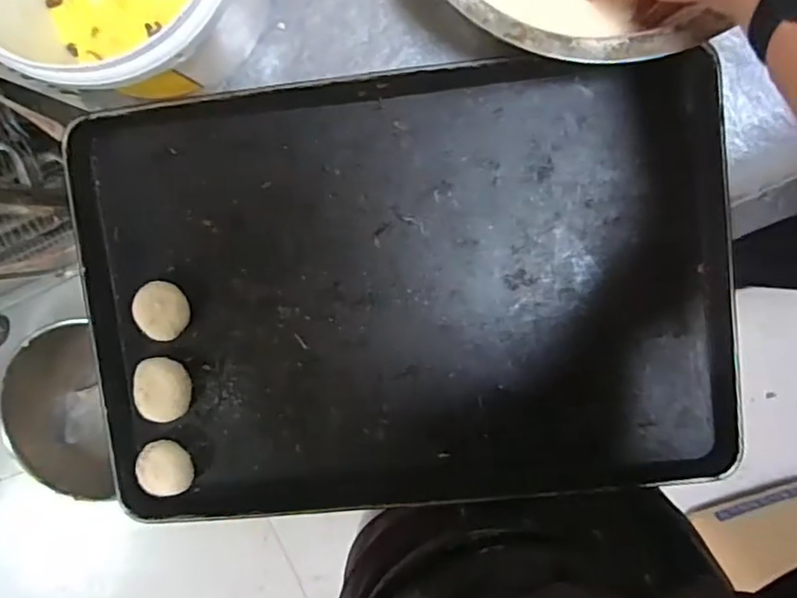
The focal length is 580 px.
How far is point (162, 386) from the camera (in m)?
0.575
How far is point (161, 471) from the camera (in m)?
0.582
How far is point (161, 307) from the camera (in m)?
0.559
